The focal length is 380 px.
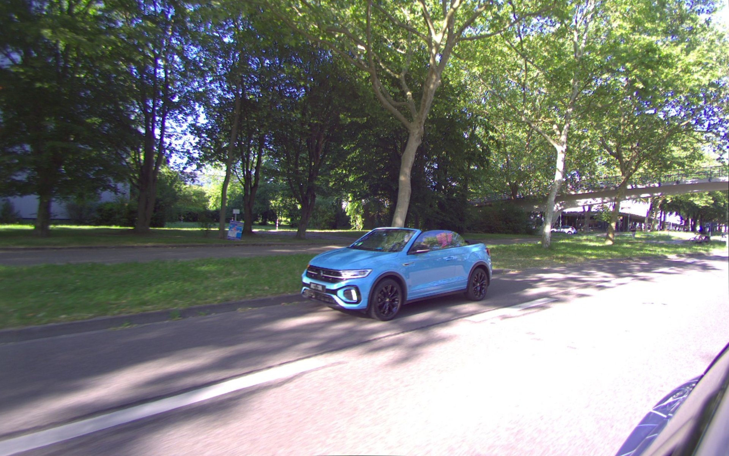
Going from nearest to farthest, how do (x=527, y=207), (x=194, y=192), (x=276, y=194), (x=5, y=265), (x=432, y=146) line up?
(x=5, y=265)
(x=432, y=146)
(x=527, y=207)
(x=276, y=194)
(x=194, y=192)

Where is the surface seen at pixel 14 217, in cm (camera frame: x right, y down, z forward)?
(-2130, -38, 2326)

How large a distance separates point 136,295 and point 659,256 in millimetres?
23258

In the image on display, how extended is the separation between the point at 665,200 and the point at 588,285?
7610 centimetres

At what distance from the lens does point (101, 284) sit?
6993 millimetres

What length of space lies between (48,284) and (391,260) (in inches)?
241

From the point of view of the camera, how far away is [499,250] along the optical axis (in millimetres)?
18198

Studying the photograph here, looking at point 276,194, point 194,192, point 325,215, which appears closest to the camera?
point 325,215

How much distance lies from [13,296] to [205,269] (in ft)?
10.8

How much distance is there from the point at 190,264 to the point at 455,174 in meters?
22.7

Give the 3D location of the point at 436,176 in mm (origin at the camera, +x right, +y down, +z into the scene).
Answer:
(5677, -3346, 27729)

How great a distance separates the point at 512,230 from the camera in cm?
3813

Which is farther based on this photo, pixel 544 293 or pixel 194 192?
pixel 194 192

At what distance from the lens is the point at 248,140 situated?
21.8m

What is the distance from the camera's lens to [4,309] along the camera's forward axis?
17.2ft

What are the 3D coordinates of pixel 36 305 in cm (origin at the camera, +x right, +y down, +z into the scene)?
(-477, 117, 557)

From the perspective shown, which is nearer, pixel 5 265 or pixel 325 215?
pixel 5 265

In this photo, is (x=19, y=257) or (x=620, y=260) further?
(x=620, y=260)

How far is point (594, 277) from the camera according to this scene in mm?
11270

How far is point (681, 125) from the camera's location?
2366 cm

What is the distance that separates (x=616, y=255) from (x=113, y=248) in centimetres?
2123

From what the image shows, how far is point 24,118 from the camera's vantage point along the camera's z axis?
37.7ft

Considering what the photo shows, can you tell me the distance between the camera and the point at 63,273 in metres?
7.58
